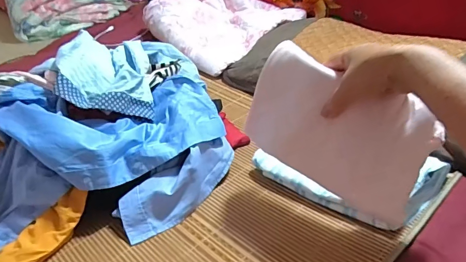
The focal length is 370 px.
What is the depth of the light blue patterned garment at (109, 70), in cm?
71.8
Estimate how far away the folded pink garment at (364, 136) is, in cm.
48.8
